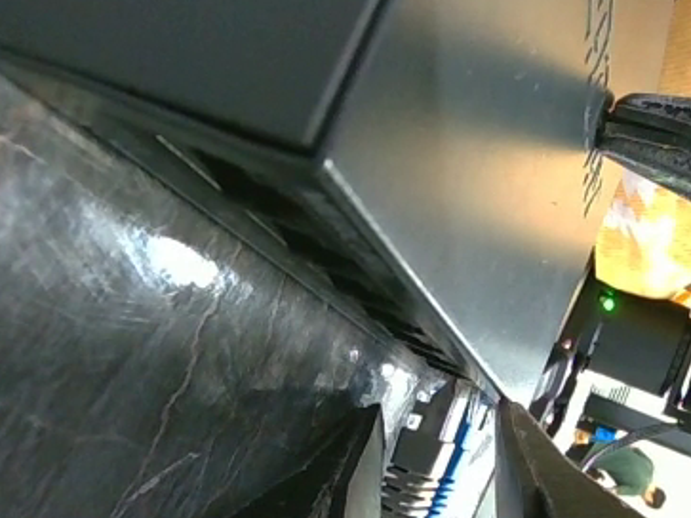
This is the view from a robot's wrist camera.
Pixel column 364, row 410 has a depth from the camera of 135 mm.
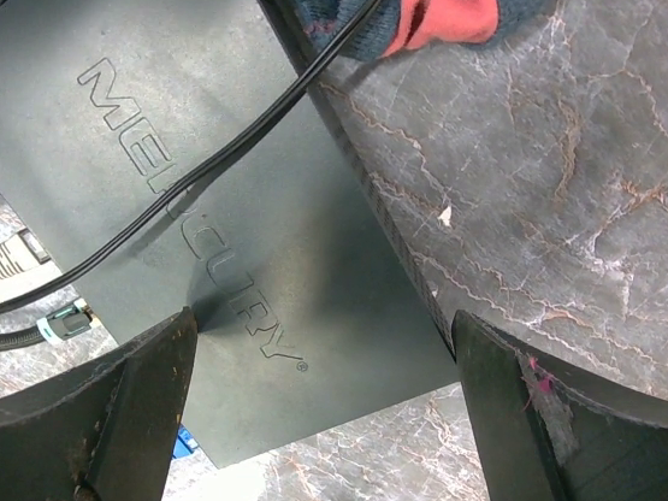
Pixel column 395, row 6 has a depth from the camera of 116 mm.
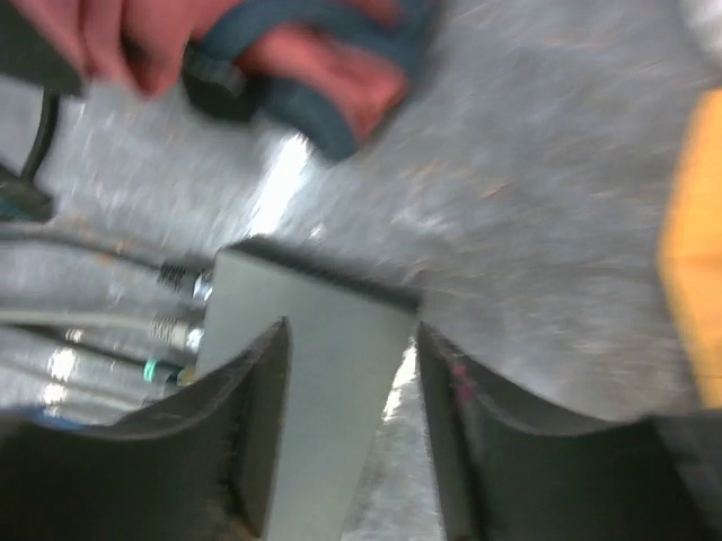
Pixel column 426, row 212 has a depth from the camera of 212 mm.
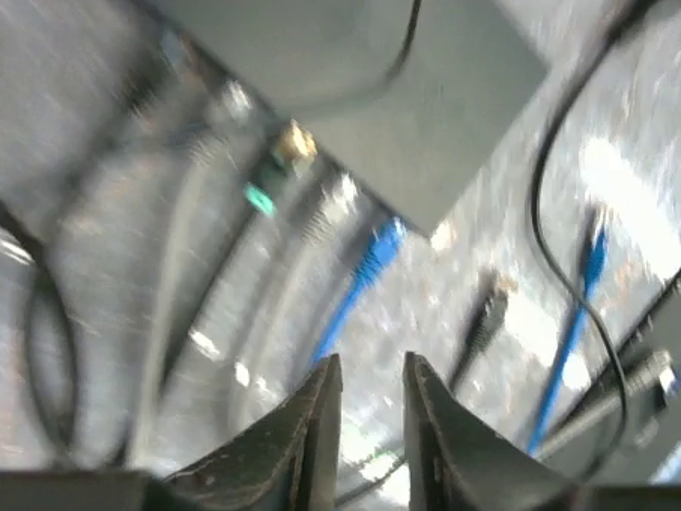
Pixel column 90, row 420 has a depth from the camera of 259 mm.
